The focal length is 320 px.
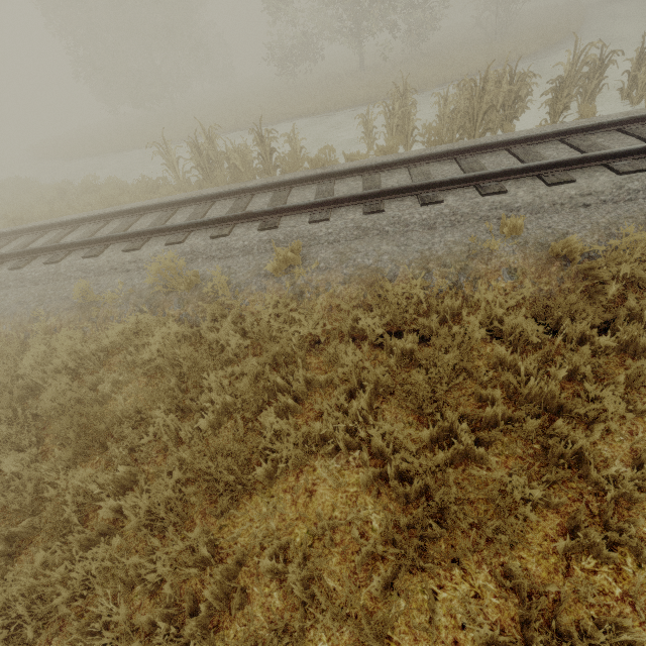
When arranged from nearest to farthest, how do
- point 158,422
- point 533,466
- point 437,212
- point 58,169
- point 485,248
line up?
1. point 533,466
2. point 158,422
3. point 485,248
4. point 437,212
5. point 58,169

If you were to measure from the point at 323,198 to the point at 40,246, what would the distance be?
6532 mm

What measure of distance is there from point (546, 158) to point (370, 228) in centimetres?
354

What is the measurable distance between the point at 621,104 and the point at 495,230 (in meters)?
9.66

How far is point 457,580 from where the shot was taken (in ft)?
8.02

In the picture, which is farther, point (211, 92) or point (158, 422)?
point (211, 92)

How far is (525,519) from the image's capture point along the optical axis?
259 centimetres

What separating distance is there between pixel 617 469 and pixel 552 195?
13.7ft

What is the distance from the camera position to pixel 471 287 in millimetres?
4426

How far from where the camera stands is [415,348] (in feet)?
12.3

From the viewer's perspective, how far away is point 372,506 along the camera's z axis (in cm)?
293

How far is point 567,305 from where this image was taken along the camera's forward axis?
3727mm

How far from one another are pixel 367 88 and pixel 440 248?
57.7 ft

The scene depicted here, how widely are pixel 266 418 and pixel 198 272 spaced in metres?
3.17

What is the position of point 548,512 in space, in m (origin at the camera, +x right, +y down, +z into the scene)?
(1.85, 1.55, 2.64)

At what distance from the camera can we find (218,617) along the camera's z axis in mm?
2510

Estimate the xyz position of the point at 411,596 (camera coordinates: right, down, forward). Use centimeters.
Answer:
(66, 206, 243)

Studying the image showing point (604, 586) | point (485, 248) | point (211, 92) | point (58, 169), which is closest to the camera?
point (604, 586)

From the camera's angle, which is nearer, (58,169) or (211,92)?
(58,169)

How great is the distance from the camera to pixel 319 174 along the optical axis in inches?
285

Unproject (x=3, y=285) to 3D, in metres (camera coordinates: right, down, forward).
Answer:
(-6.86, -0.81, 6.94)

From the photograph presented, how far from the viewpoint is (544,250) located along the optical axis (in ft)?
14.4
